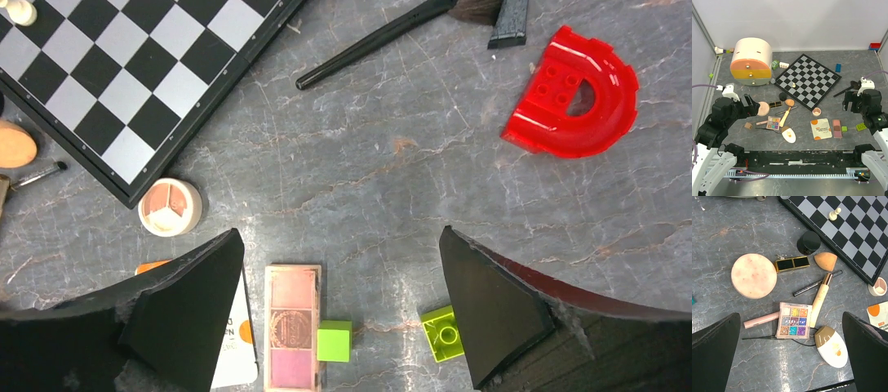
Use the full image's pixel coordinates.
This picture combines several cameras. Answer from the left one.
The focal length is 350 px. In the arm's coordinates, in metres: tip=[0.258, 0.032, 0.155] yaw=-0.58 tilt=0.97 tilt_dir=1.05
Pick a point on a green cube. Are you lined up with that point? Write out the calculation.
Green cube: at (334, 341)
Going straight down, the gripper lands at: (358, 230)
Gap right in the picture ≈ -0.019 m
Gap up in the picture ≈ -0.083 m
Picture right, in the arm's axes = (cos(yaw), sin(yaw)) = (cos(-0.58), sin(-0.58)) = (0.836, -0.548)
Picture up, in the arm's axes = (-sin(yaw), cos(yaw)) = (0.548, 0.836)
Move = gap right × picture right + gap up × picture up = -0.019 × (0.836, -0.548) + (-0.083) × (0.548, 0.836) = (-0.061, -0.059) m
New position = tip + move = (0.258, 0.032) + (-0.061, -0.059) = (0.197, -0.027) m
Distance to move = √((-0.061)² + (-0.059)²) = 0.085 m
Lined up (within 0.02 m)? 0.085 ≥ 0.02, so no
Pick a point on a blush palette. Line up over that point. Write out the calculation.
Blush palette: at (292, 336)
Going straight down, the gripper lands at: (358, 230)
Gap right in the picture ≈ -0.054 m
Gap up in the picture ≈ -0.086 m
Picture right, in the arm's axes = (cos(yaw), sin(yaw)) = (cos(-0.58), sin(-0.58)) = (0.836, -0.548)
Picture up, in the arm's axes = (-sin(yaw), cos(yaw)) = (0.548, 0.836)
Move = gap right × picture right + gap up × picture up = -0.054 × (0.836, -0.548) + (-0.086) × (0.548, 0.836) = (-0.092, -0.042) m
New position = tip + move = (0.258, 0.032) + (-0.092, -0.042) = (0.166, -0.010) m
Distance to move = √((-0.092)² + (-0.042)²) = 0.101 m
Already lined up (within 0.02 m)? 0.101 ≥ 0.02, so no
